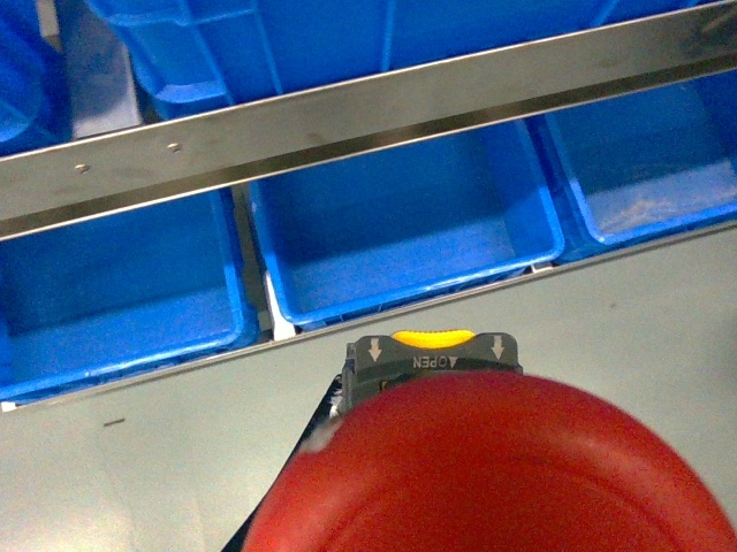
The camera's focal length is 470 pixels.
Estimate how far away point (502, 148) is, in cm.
75.3
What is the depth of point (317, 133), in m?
0.295
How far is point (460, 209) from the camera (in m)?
0.811
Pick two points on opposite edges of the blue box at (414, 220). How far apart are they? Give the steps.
Physical size ≈ 41.2 cm
Edges: (265, 260), (546, 186)
Size in pixels = sqrt((546 - 265)^2 + (260 - 186)^2) = 291 px
